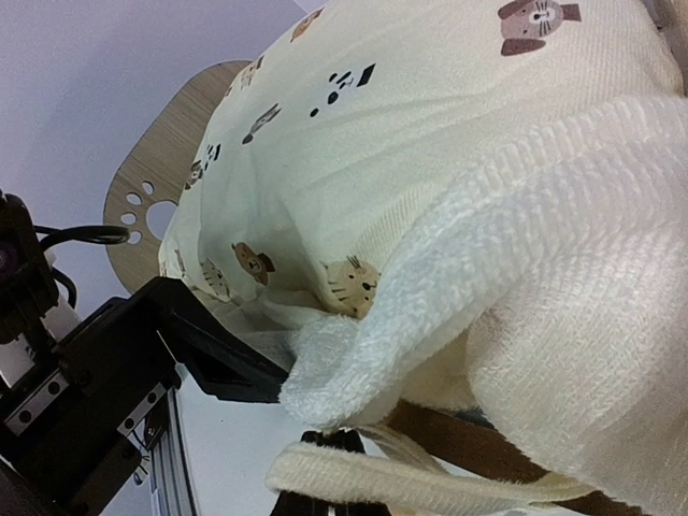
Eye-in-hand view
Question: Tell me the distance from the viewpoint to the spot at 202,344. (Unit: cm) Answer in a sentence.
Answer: In camera coordinates, the spot at 202,344 has a depth of 14.8 cm.

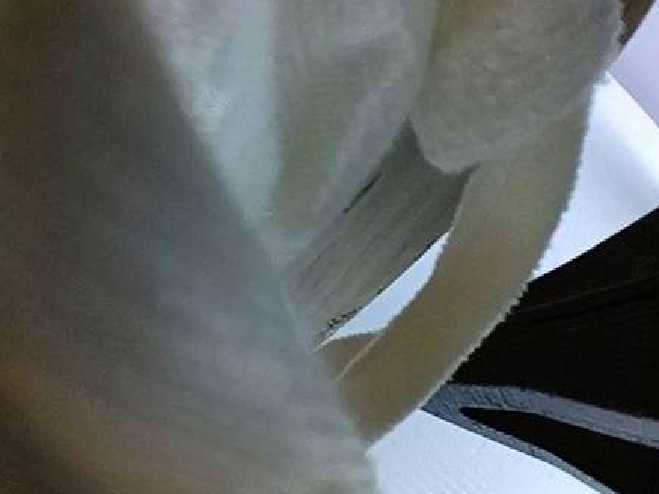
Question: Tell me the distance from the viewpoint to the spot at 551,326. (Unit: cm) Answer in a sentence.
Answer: In camera coordinates, the spot at 551,326 has a depth of 7.1 cm.

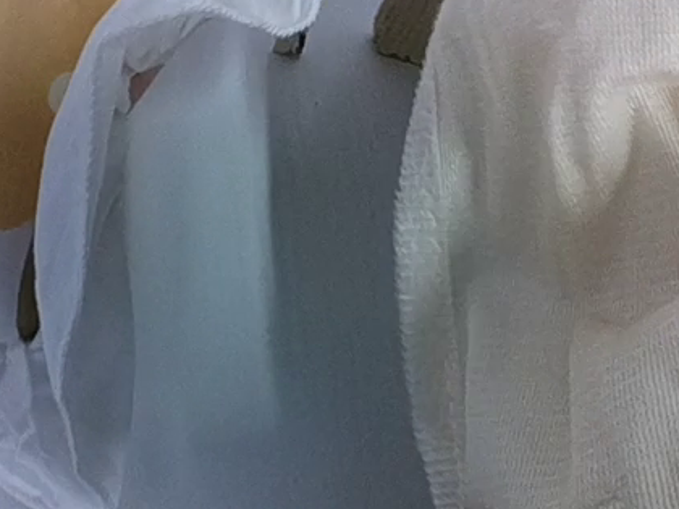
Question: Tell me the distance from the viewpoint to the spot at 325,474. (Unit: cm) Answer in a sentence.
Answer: In camera coordinates, the spot at 325,474 has a depth of 14.2 cm.

